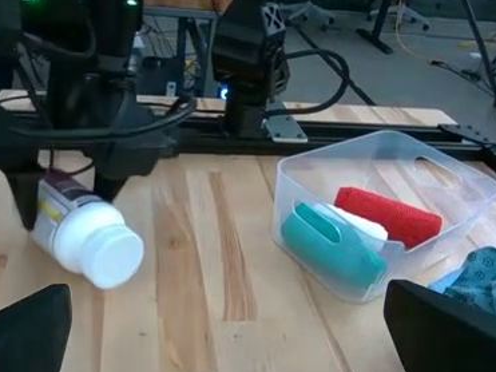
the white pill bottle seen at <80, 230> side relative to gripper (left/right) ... left
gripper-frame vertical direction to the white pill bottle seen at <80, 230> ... down
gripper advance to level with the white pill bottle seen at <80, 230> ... 21.1 centimetres
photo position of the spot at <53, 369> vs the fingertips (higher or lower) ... lower
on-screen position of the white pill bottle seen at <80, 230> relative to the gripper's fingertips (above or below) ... above
